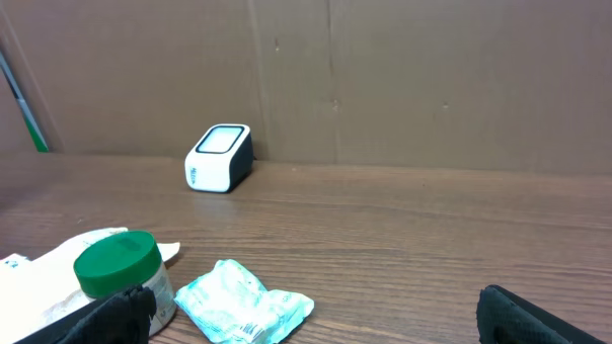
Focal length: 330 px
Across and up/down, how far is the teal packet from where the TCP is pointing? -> Left by 2.7 in / down by 6.4 in
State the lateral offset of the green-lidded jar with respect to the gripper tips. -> Left by 6.8 in
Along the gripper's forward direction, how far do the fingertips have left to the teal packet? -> 5.7 in
